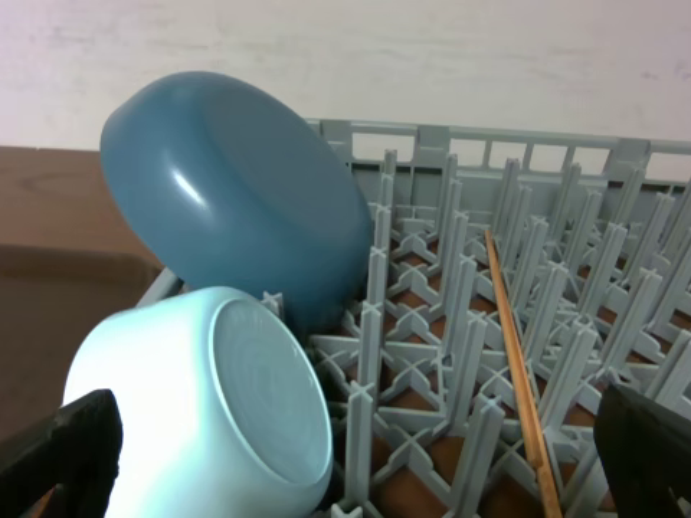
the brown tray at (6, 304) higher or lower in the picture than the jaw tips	higher
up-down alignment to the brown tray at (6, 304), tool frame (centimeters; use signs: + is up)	-11.4
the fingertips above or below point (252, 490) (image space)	above
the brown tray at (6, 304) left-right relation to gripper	left
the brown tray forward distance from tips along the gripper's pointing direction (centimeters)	24.2
